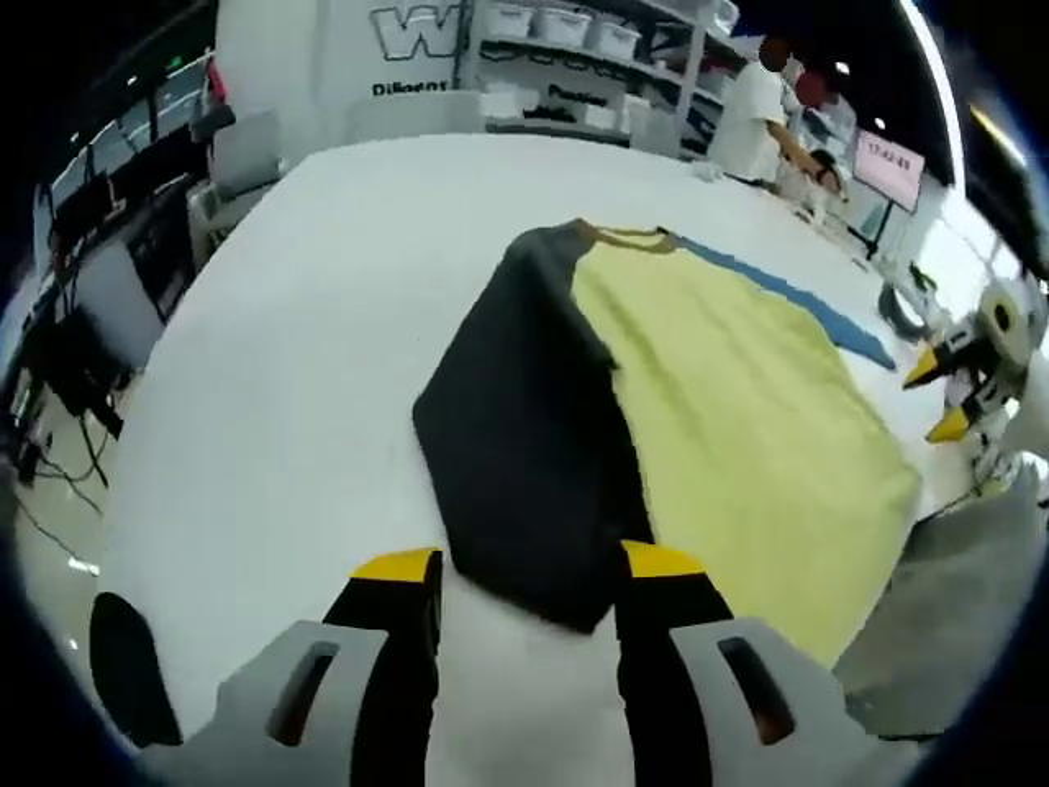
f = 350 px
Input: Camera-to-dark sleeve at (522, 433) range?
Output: I'd estimate 16.9 centimeters.
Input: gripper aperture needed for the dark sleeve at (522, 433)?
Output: 10.0 centimeters
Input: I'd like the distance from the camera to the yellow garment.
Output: That's 17.3 centimeters.
